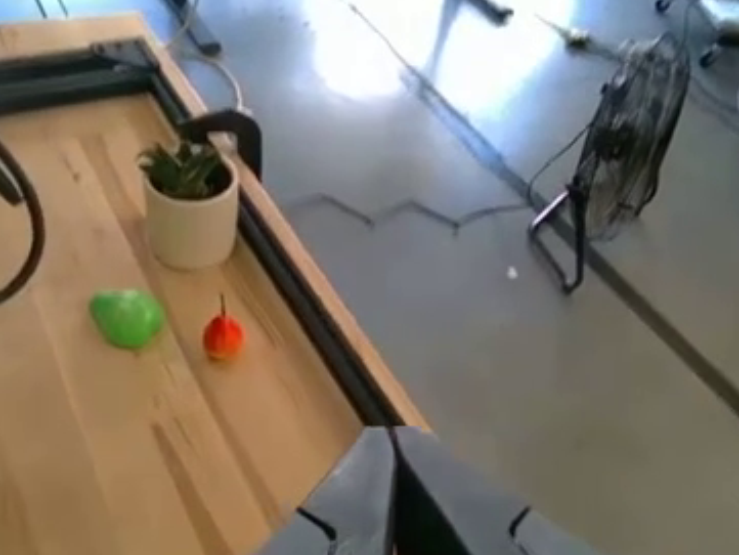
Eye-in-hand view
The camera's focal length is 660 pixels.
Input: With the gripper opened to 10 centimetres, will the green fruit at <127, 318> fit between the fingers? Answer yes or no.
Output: yes
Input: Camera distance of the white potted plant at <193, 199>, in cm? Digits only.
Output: 53.2
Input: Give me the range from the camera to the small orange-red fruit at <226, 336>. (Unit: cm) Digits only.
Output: 49.7
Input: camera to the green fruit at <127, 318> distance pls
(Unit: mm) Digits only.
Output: 501
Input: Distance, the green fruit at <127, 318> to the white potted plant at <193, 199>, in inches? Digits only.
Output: 4.3
